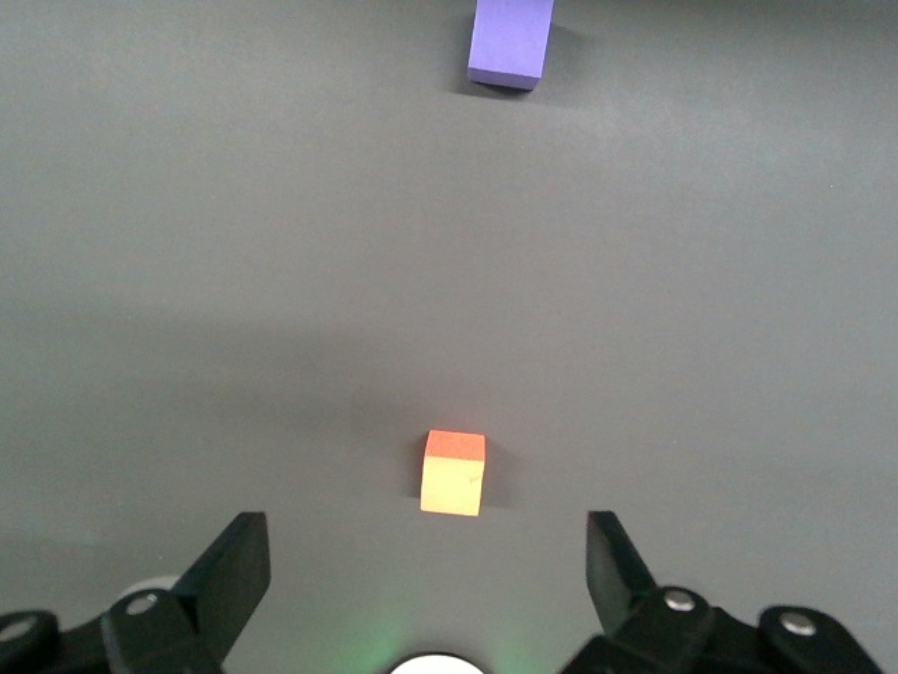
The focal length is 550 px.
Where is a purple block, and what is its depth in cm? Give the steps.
Location: (510, 42)
Edges: (472, 36), (546, 46)
Size in the image = sqrt((546 - 472)^2 + (46 - 36)^2) = 75 px
Physical size: about 6.1 cm
Distance = focal length * physical size / size in the image = 550 * 6.1 / 75 = 44.7 cm
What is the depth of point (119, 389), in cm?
59.1
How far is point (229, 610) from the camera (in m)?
0.13
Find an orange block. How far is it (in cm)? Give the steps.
Location: (455, 473)
Edges: (448, 513), (457, 433)
Size in the image = sqrt((457 - 448)^2 + (513 - 433)^2) = 81 px
Physical size: about 8.1 cm
Distance = focal length * physical size / size in the image = 550 * 8.1 / 81 = 55.0 cm
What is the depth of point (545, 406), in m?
0.58
